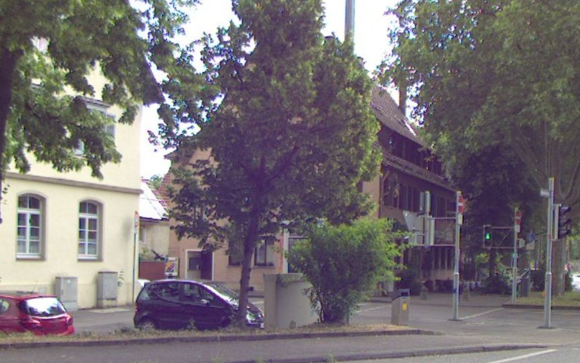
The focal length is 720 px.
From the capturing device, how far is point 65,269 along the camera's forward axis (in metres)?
25.8

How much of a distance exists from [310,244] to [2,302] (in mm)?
6647

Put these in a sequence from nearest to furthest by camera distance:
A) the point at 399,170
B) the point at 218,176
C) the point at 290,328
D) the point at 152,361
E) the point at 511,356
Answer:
the point at 152,361, the point at 511,356, the point at 290,328, the point at 218,176, the point at 399,170

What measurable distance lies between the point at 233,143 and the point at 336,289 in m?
3.73

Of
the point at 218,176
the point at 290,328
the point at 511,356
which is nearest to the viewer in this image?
the point at 511,356

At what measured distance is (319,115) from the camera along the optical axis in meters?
14.3

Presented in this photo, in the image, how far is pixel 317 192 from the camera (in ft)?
46.4

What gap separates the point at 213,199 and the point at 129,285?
14.0 metres

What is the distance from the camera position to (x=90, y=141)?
1624cm

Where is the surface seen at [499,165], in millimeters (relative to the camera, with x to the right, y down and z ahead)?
(10895, -720, 39037)

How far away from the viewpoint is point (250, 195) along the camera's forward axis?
1420 cm

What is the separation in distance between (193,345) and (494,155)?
33283 millimetres

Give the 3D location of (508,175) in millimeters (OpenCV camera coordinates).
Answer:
(11824, -233, 40484)

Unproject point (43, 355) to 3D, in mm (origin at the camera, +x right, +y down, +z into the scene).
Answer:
(-3360, 2256, 9506)

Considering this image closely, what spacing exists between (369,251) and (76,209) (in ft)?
47.7

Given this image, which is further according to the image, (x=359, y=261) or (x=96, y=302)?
(x=96, y=302)

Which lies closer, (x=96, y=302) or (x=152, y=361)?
(x=152, y=361)

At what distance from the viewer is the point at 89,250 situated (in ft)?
89.0

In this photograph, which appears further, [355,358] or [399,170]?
[399,170]

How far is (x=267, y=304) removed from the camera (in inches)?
666

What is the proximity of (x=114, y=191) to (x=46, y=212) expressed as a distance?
337cm

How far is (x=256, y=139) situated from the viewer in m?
14.2

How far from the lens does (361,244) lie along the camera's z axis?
51.0 ft
